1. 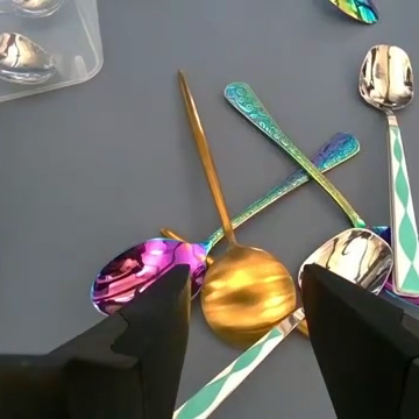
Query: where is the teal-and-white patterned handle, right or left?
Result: Right.
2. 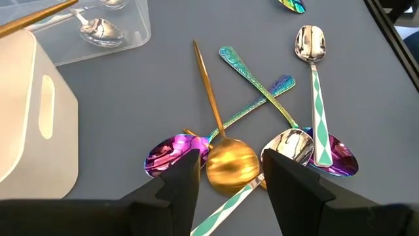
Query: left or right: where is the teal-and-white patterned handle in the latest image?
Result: Right.
